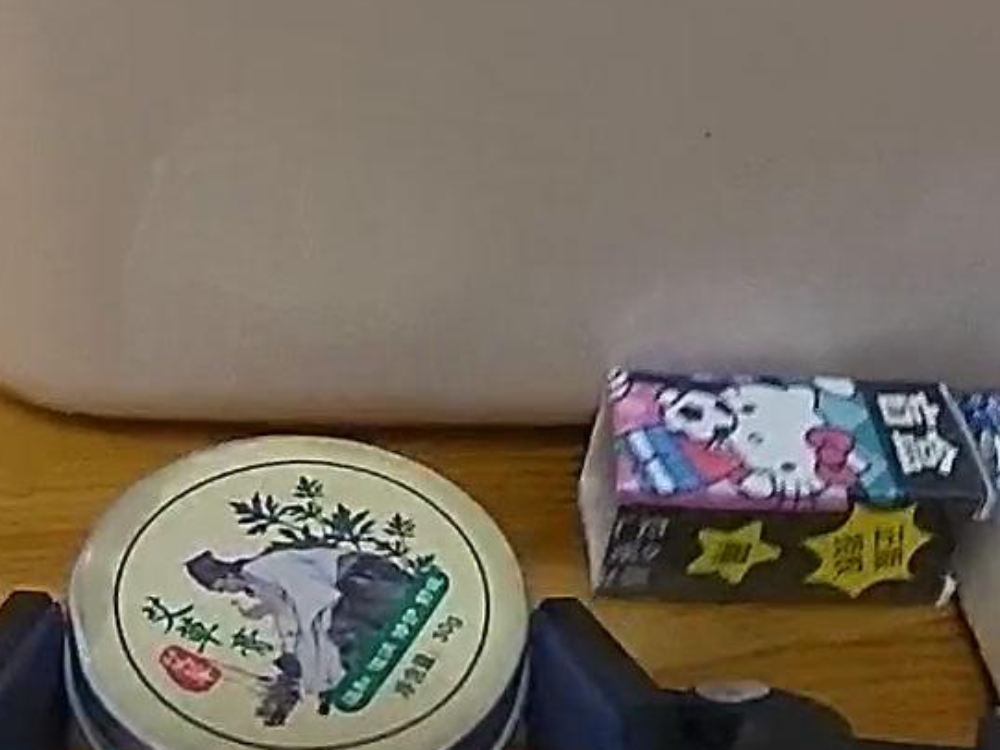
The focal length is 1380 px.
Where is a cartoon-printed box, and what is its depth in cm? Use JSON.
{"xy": [723, 488], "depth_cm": 16.6}
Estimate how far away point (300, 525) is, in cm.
15.2
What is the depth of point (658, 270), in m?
0.17
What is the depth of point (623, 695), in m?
0.11
